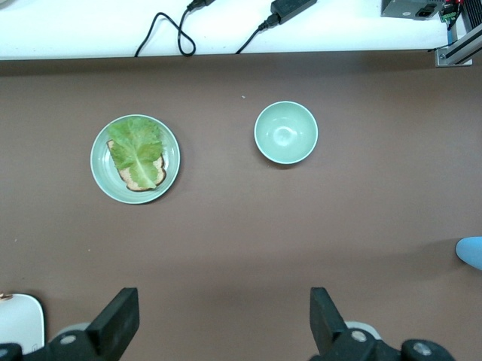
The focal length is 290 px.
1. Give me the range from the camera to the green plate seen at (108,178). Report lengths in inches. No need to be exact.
Close to 26 in.
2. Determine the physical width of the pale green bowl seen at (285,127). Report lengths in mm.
It measures about 136 mm.
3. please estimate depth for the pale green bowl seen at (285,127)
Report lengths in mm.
656 mm.
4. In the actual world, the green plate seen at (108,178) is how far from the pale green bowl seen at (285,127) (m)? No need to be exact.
The distance is about 0.41 m.
